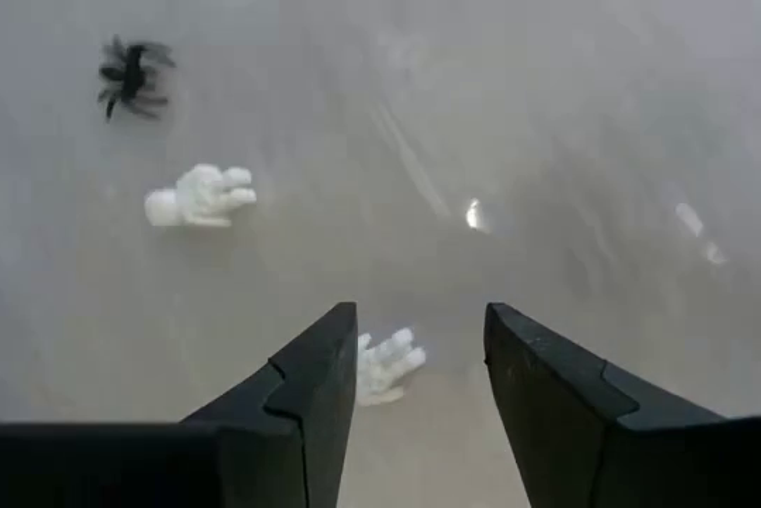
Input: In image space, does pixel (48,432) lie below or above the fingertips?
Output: below
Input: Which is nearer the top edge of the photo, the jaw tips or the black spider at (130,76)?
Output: the black spider at (130,76)
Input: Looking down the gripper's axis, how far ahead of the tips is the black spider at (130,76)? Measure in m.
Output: 0.07 metres
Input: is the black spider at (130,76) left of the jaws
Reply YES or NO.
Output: YES
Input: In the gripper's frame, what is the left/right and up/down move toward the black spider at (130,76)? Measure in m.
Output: left by 0.10 metres, up by 0.06 metres
